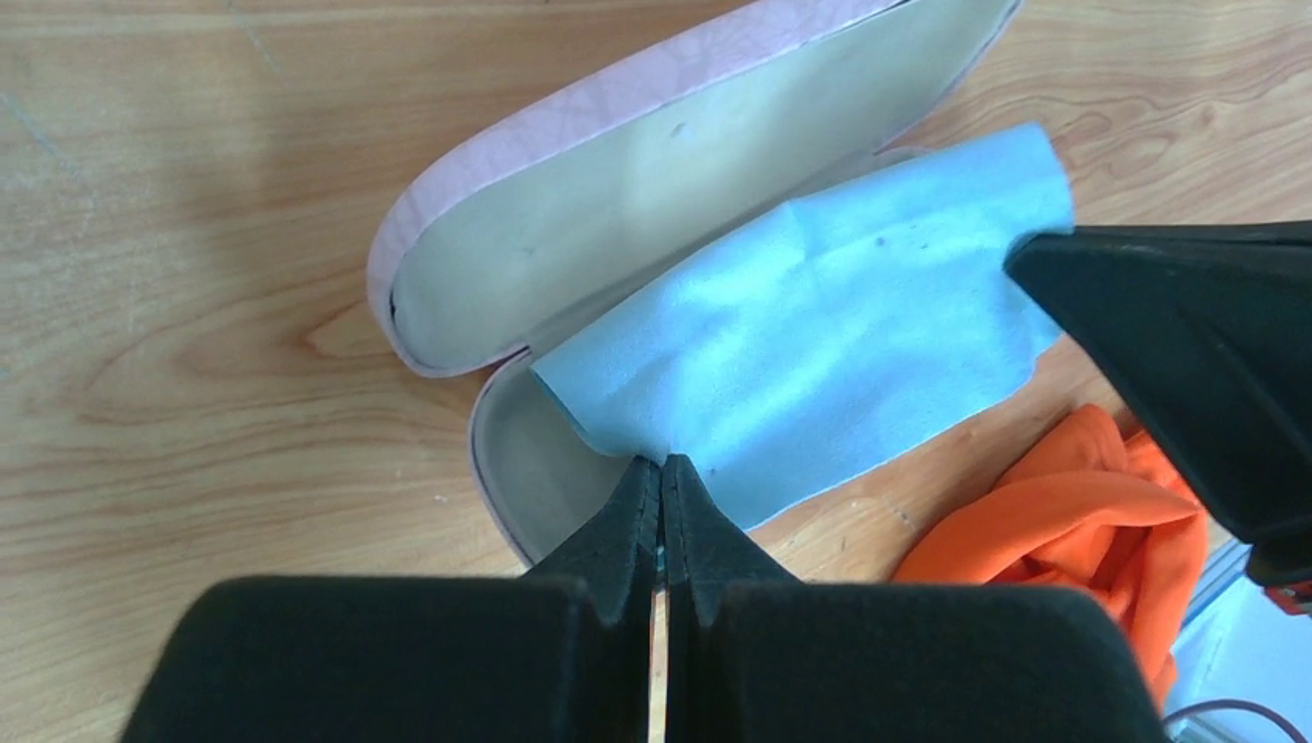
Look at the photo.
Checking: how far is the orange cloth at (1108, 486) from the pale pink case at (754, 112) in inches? The distance is about 8.7 inches.
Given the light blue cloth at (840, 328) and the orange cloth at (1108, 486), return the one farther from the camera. The orange cloth is more distant.
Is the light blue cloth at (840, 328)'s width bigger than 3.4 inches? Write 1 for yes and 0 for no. 0
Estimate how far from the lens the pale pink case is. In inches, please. Somewhere near 6.1 inches.
